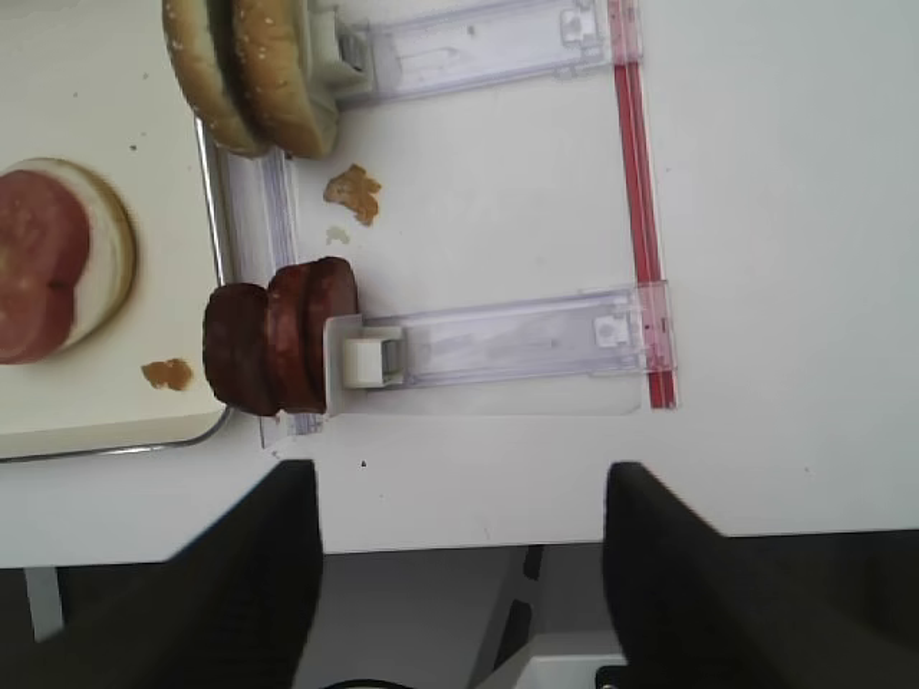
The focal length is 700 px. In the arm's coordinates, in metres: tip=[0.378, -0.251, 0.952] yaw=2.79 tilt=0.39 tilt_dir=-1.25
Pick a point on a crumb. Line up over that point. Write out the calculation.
Crumb: pixel (352, 190)
Where the gripper would land: (569, 367)
Gap right in the picture ~ -0.100 m
Gap up in the picture ~ 0.078 m
Picture right, in the arm's axes = (cos(yaw), sin(yaw)) = (cos(2.79), sin(2.79)) = (-0.939, 0.344)
Picture up, in the arm's axes = (-sin(yaw), cos(yaw)) = (-0.344, -0.939)
Move = gap right * picture right + gap up * picture up = -0.100 * (-0.939, 0.344) + 0.078 * (-0.344, -0.939) = (0.067, -0.108) m
Goal = tip + move = (0.378, -0.251) + (0.067, -0.108) = (0.445, -0.359) m
Distance to move = sqrt(0.067**2 + (-0.108)**2) = 0.127 m
Already lined up (within 0.02 m)? 0.127 >= 0.02, so no
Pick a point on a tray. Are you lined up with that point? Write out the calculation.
Tray: pixel (91, 92)
Where the gripper would land: (569, 367)
Gap right in the picture ~ -0.232 m
Gap up in the picture ~ 0.126 m
Picture right, in the arm's axes = (cos(yaw), sin(yaw)) = (cos(2.79), sin(2.79)) = (-0.939, 0.344)
Picture up, in the arm's axes = (-sin(yaw), cos(yaw)) = (-0.344, -0.939)
Move = gap right * picture right + gap up * picture up = -0.232 * (-0.939, 0.344) + 0.126 * (-0.344, -0.939) = (0.175, -0.198) m
Goal = tip + move = (0.378, -0.251) + (0.175, -0.198) = (0.553, -0.449) m
Distance to move = sqrt(0.175**2 + (-0.198)**2) = 0.264 m
Lined up (within 0.02 m)? 0.264 >= 0.02, so no
